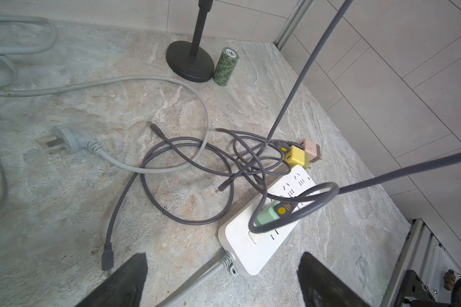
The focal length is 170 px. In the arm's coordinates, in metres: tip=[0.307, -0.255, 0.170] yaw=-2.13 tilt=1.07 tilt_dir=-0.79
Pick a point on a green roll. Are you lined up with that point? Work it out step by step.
Green roll: pixel (228, 59)
Where the gripper would land if lowered straight down: (175, 268)
Offset right in the image ≈ 0.047 m
Offset up in the image ≈ 0.357 m
Image right, in the arm's axes = (cos(yaw), sin(yaw)) = (cos(-2.13), sin(-2.13)) = (-0.531, -0.848)
Image up, in the arm's axes = (-sin(yaw), cos(yaw)) = (0.848, -0.531)
Move = offset right × image right + offset up × image up = 0.047 × (-0.531, -0.848) + 0.357 × (0.848, -0.531) = (0.278, -0.229) m
Goal = tip + move = (0.307, -0.255) + (0.278, -0.229) = (0.585, -0.484) m
Length of the move = √(0.278² + (-0.229)²) = 0.360 m
Lined up (within 0.02 m)? 0.360 ≥ 0.02, so no
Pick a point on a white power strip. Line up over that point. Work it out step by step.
White power strip: pixel (252, 248)
Where the gripper would land if lowered straight down: (175, 268)
Offset right in the image ≈ 0.097 m
Offset up in the image ≈ 0.022 m
Image right, in the arm's axes = (cos(yaw), sin(yaw)) = (cos(-2.13), sin(-2.13)) = (-0.531, -0.848)
Image up, in the arm's axes = (-sin(yaw), cos(yaw)) = (0.848, -0.531)
Move = offset right × image right + offset up × image up = 0.097 × (-0.531, -0.848) + 0.022 × (0.848, -0.531) = (-0.033, -0.094) m
Goal = tip + move = (0.307, -0.255) + (-0.033, -0.094) = (0.274, -0.349) m
Length of the move = √((-0.033)² + (-0.094)²) = 0.100 m
Already lined up (within 0.02 m)? 0.100 ≥ 0.02, so no
